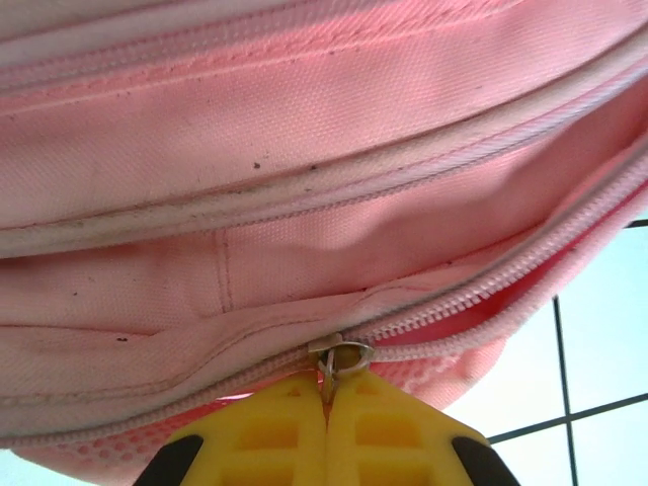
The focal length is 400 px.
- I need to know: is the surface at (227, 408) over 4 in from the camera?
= No
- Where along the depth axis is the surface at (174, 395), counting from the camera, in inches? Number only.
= 3.9
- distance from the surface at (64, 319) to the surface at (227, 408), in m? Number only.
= 0.068
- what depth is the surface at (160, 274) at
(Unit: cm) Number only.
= 11.6
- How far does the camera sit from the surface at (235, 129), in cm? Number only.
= 10.3
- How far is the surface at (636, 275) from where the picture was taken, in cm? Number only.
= 23.0
